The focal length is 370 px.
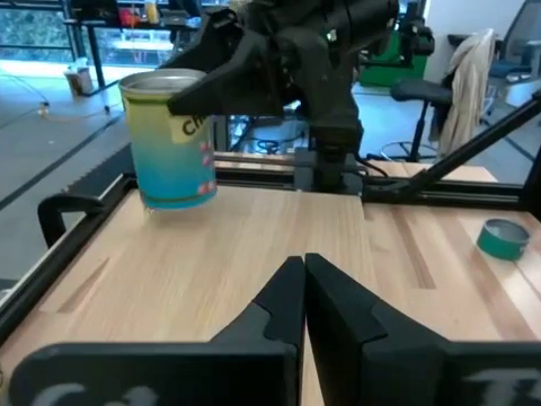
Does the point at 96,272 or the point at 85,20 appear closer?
the point at 96,272

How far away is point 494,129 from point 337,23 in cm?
43.2

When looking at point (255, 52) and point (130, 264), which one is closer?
point (255, 52)

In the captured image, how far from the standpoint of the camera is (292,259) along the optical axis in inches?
4.02

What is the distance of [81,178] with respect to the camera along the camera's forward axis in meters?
2.432

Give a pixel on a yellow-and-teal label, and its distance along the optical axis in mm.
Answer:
(173, 140), 256 mm

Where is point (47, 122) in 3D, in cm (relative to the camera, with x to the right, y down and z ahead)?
(-203.1, -73.4, 329.3)

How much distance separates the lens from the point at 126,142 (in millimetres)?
2964

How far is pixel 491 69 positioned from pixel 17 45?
5294mm

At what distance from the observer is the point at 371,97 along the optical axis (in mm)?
3993

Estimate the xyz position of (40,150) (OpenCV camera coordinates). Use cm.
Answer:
(-177.4, -40.3, 277.6)

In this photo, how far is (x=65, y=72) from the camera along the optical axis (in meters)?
3.882

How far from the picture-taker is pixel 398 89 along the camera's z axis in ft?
7.562

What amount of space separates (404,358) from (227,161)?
2.460 ft

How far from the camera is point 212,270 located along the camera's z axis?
272 millimetres

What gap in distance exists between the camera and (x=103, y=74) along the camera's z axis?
4.199m

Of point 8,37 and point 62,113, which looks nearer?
point 62,113

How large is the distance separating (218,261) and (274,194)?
116 mm
